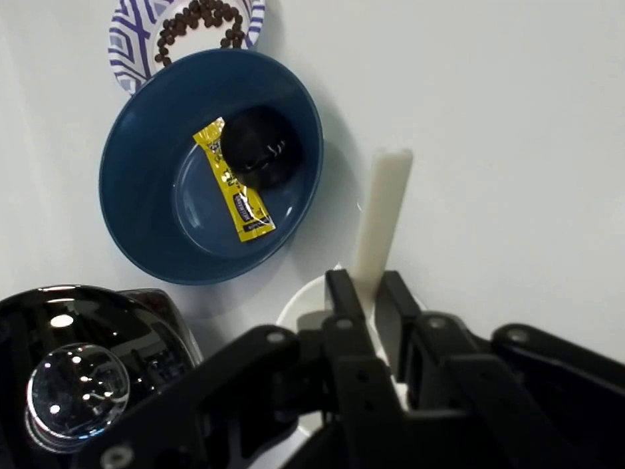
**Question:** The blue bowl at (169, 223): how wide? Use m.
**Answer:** That'd be about 0.177 metres.

